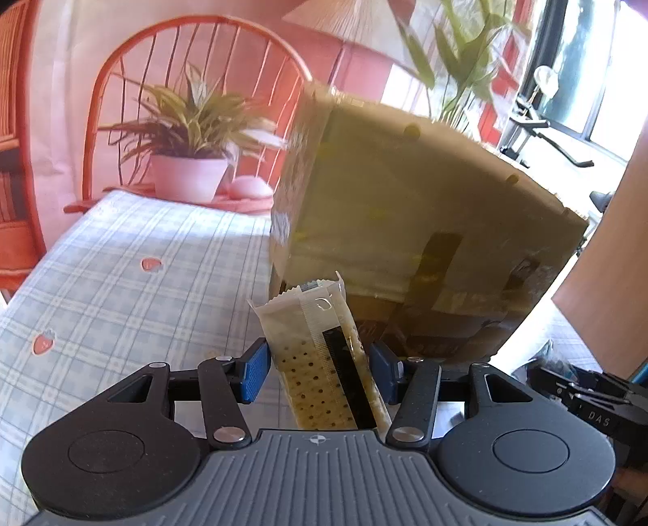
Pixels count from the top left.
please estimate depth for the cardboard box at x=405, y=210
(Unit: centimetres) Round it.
19 centimetres from the camera.

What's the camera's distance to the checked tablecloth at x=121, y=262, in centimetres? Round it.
Maybe 30 centimetres.

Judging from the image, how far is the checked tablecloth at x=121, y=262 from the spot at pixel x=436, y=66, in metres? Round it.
roughly 0.67 metres

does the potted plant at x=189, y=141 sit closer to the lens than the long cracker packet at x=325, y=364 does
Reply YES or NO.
NO

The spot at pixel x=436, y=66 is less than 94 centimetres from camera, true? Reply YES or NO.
YES

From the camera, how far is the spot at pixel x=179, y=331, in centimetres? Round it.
Its depth is about 25 centimetres.

